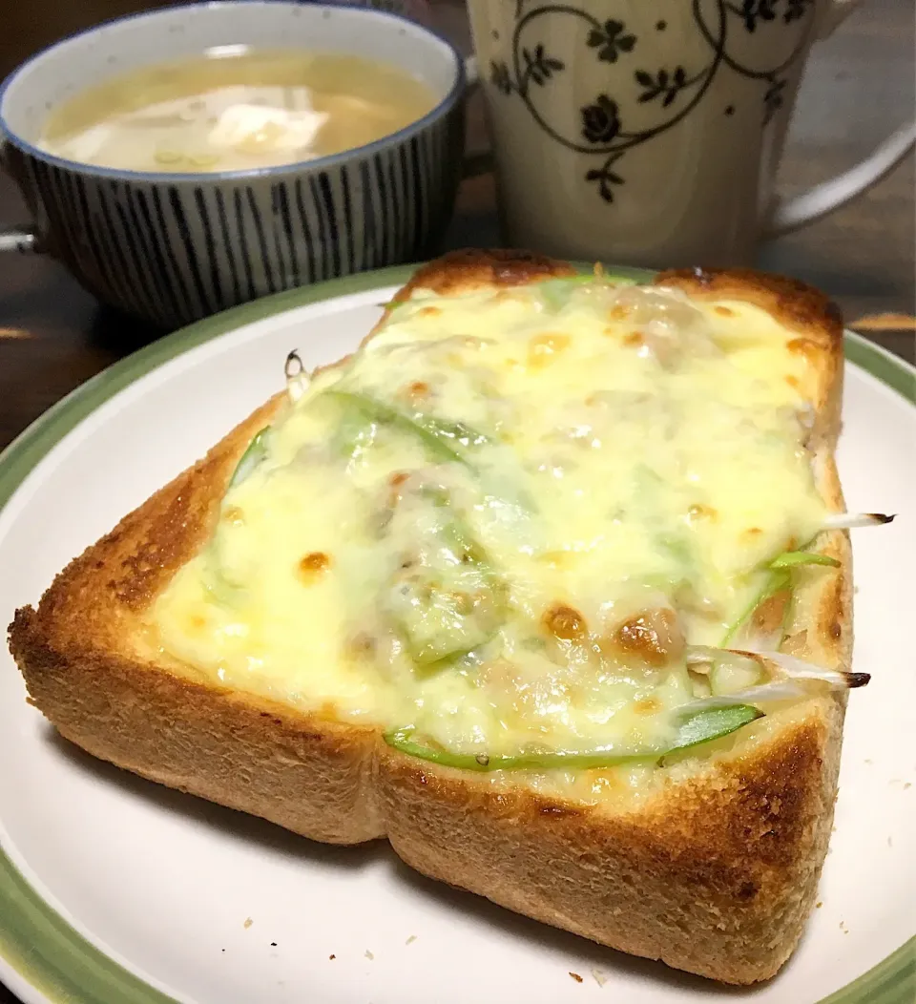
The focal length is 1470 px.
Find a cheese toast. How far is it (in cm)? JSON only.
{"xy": [509, 606], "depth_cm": 20.8}
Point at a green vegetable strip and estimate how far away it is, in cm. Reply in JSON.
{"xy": [586, 761], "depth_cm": 19.8}
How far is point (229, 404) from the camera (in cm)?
28.7
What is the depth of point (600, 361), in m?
0.244
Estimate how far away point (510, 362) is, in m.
0.245
